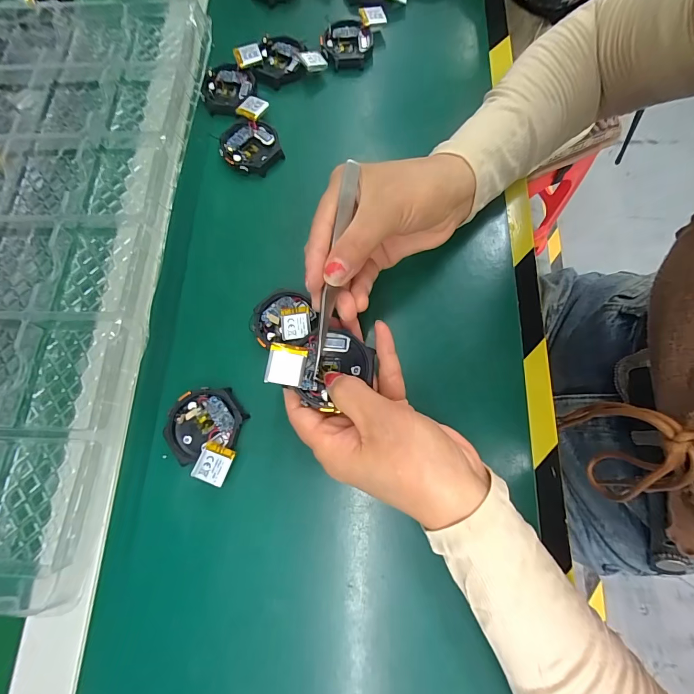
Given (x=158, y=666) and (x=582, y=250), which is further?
(x=582, y=250)

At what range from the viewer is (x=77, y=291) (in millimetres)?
241

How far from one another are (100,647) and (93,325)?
205 mm

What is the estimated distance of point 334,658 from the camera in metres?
0.215

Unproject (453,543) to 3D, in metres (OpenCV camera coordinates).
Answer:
(0.050, 0.093, 0.169)

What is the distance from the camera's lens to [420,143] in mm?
514

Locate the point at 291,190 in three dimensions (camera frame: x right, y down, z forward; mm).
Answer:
(-47, -134, 306)

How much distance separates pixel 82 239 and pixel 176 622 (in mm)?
265

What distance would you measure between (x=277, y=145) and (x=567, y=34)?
0.234 metres

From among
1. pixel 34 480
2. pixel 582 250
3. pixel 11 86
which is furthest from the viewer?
pixel 582 250

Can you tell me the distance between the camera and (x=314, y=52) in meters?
0.323

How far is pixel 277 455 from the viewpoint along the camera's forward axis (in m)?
0.249

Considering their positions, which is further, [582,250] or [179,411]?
[582,250]

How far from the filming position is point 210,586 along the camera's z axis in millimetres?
232

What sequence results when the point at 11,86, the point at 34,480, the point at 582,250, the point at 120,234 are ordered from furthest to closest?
the point at 582,250 → the point at 11,86 → the point at 120,234 → the point at 34,480

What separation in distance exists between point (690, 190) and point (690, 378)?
4.351 feet

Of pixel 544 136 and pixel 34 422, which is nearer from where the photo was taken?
pixel 34 422

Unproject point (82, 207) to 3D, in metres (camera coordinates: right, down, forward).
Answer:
(-0.192, -0.101, 0.260)

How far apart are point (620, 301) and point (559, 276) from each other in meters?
0.102

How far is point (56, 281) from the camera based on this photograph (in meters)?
0.244

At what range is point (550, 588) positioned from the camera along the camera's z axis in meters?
0.170

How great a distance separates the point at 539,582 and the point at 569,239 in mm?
1298

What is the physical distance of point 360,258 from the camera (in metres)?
0.201
